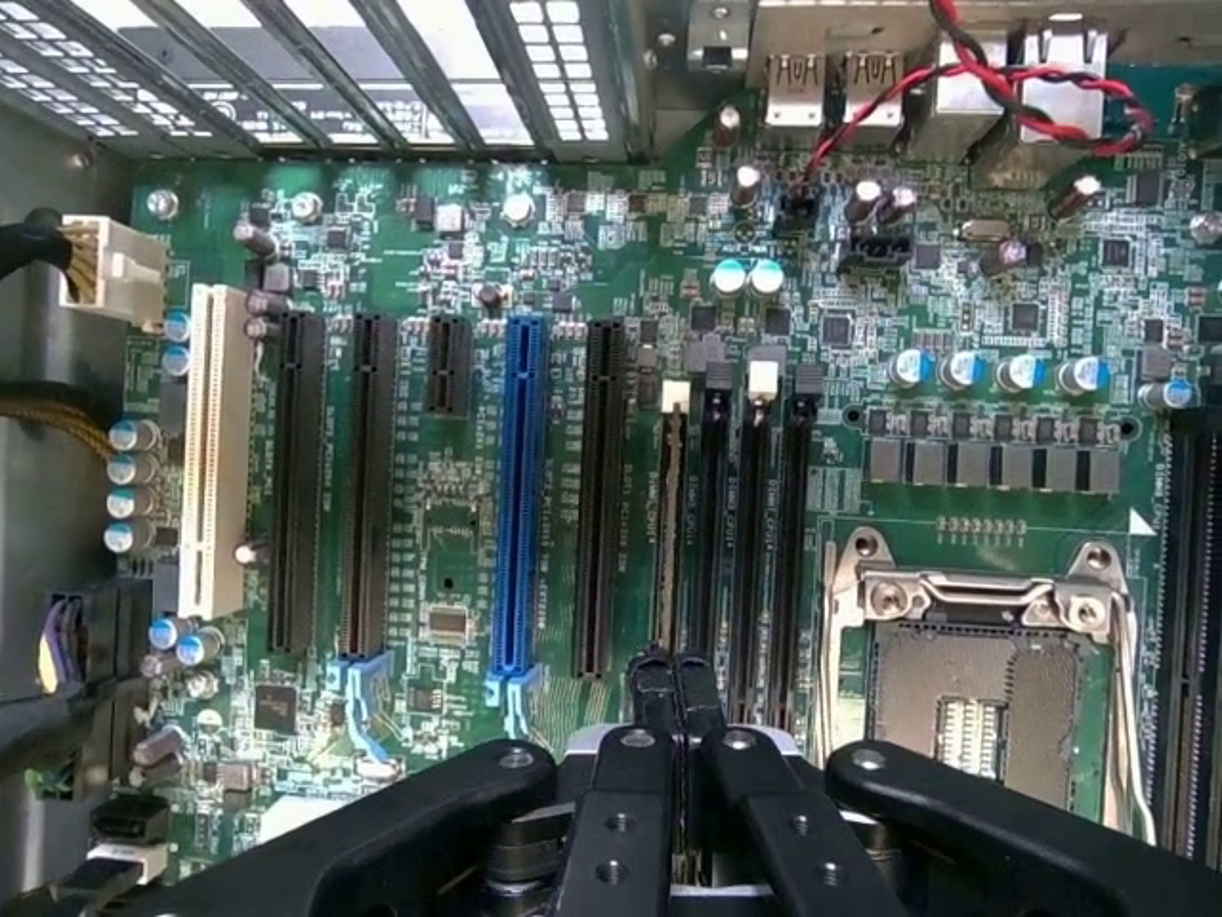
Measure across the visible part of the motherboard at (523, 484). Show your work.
Real size: about 27.0 cm
Endpoints: (113, 500), (1170, 459)
Apparent size = sqrt((1170 - 113)^2 + (500 - 459)^2) = 1058 px
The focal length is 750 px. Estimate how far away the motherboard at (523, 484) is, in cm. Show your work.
Distance = focal length * real size / apparent size = 750 * 27.0 / 1058 = 19.1 cm
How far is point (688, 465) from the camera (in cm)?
19.2
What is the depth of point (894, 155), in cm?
18.7
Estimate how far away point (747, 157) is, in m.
0.19
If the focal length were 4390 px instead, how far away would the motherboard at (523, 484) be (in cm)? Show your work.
Distance = focal length * real size / apparent size = 4390 * 27.0 / 1058 = 112.0 cm
